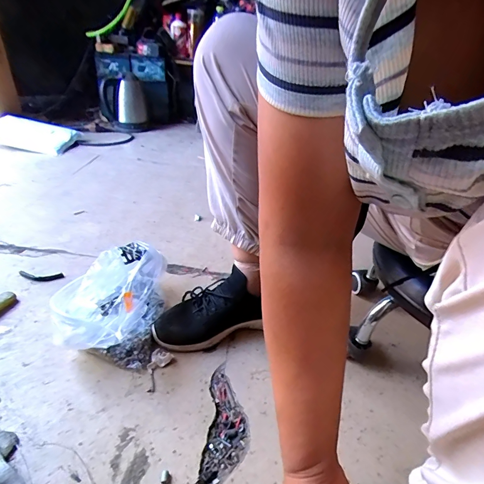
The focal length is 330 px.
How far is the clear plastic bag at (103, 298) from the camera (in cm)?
54.3
